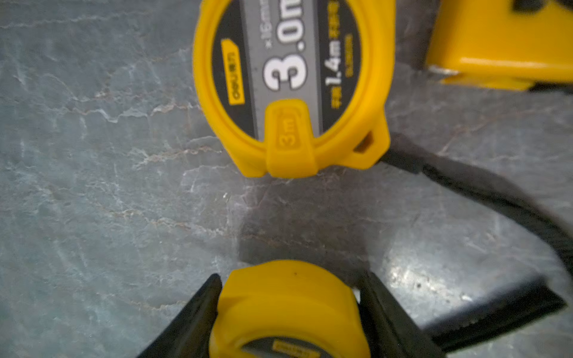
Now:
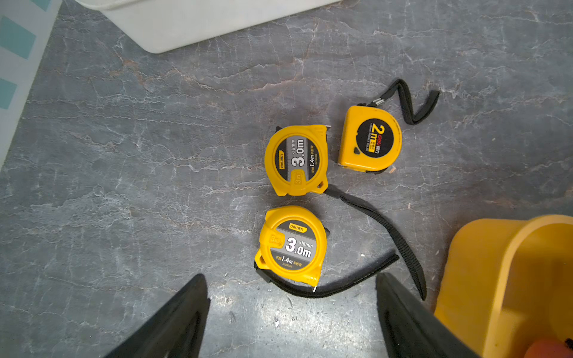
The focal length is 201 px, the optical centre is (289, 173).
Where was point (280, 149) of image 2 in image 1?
[225, 38]
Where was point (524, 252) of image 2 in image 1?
out of view
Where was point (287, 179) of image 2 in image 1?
[256, 134]
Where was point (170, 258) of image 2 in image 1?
[117, 261]
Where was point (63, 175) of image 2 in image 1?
out of view
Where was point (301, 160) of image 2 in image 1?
[295, 67]
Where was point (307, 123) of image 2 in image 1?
out of view
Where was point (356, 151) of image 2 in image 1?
[526, 3]
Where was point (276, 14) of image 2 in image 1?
out of view
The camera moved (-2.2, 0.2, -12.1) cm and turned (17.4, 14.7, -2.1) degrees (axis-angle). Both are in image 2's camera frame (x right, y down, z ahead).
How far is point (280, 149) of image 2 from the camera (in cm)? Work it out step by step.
Match in image 1: (225, 38)
Lens distortion: small, but non-square pixels can throw off triangulation
Depth by eye ~ 17.7 cm
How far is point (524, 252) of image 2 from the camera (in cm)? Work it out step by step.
Match in image 1: out of view, so can't triangulate
Depth by eye ~ 20.7 cm
